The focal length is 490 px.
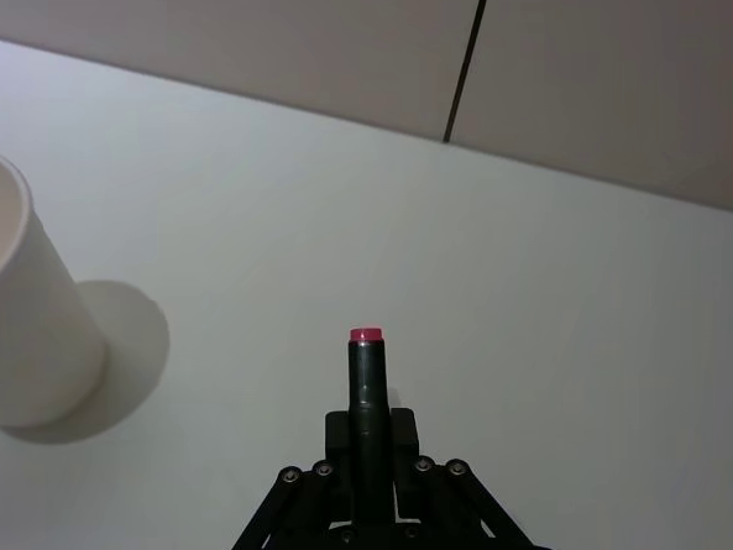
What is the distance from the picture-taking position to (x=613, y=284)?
1.036ft

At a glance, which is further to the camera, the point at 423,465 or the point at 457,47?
the point at 457,47

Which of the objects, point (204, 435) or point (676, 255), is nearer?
point (204, 435)

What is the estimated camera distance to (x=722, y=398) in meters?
0.282

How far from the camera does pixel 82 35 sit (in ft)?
1.244

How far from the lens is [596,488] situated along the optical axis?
251 millimetres

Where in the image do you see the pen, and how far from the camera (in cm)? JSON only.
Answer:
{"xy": [368, 380], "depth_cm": 16.2}

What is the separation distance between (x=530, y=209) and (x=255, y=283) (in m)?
0.195

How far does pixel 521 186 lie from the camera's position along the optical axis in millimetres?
353

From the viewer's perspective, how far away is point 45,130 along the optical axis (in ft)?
1.140

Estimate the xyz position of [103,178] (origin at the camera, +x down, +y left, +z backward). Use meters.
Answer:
(-0.066, 0.181, -0.330)

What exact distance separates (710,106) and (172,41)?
37.2 centimetres

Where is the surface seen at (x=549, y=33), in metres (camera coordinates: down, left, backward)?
(-0.145, -0.110, -0.294)

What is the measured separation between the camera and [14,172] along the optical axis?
183 millimetres

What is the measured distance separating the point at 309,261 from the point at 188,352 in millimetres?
91

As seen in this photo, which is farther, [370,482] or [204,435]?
[204,435]

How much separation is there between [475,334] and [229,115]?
0.247m

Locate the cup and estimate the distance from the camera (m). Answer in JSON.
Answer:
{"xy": [14, 331], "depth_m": 0.184}

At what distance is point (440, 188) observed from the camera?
0.348 metres
